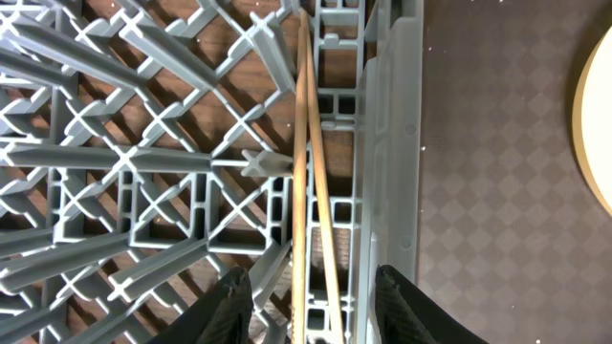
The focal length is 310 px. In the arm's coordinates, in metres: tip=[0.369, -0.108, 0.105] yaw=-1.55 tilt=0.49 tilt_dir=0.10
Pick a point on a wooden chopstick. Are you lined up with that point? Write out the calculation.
Wooden chopstick: pixel (313, 100)
Where the gripper would land: (313, 232)
Gap right in the picture ≈ 0.000 m
Gap up in the picture ≈ 0.080 m
Picture right, in the arm's axes = (cos(yaw), sin(yaw)) = (cos(-1.55), sin(-1.55)) = (0.021, -1.000)
Picture up, in the arm's axes = (-sin(yaw), cos(yaw)) = (1.000, 0.021)
Move = gap right * picture right + gap up * picture up = 0.000 * (0.021, -1.000) + 0.080 * (1.000, 0.021) = (0.080, 0.002) m
New position = tip + move = (0.369, -0.108) + (0.080, 0.002) = (0.449, -0.106) m
Distance to move = sqrt(0.080^2 + 0.002^2) = 0.080 m
Lined up (within 0.02 m)? 0.080 >= 0.02, so no
